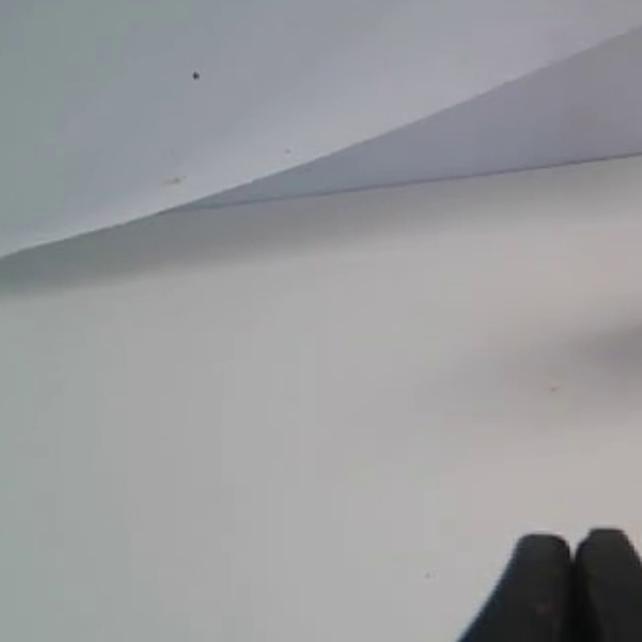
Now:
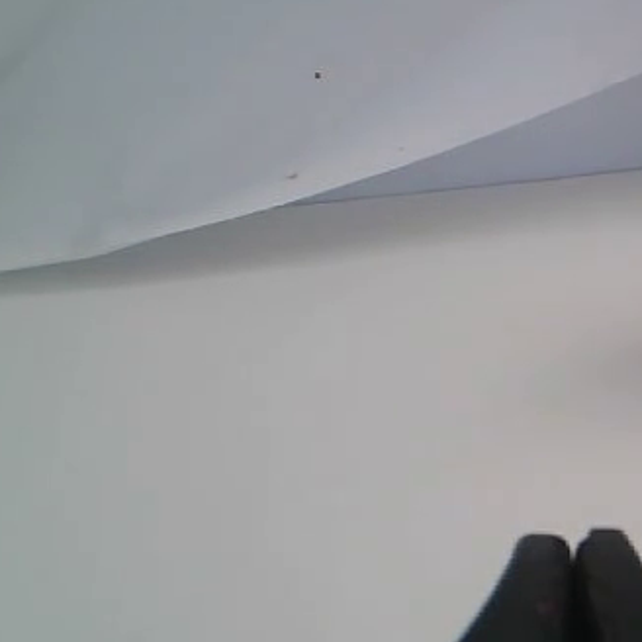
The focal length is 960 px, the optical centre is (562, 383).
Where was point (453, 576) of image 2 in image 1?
[352, 586]
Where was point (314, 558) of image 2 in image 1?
[206, 576]
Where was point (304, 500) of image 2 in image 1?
[194, 516]
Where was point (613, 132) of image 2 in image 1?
[506, 131]
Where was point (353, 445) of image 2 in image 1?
[245, 457]
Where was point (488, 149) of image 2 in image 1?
[379, 150]
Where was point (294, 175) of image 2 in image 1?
[176, 179]
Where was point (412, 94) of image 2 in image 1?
[297, 95]
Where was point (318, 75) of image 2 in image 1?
[196, 77]
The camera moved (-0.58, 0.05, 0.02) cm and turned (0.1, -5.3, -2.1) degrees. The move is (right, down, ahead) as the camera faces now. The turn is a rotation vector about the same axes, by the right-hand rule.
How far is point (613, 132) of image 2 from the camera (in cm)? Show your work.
In image 1: (506, 131)
Lens distortion: small
Corrected for the turn = (506, 131) rotated by (-0.1, 5.3, 2.1) degrees = (604, 133)
Parallax in x = 604 - 613 = -9 px, too small to triangulate
Depth by eye ~ 67.0 cm
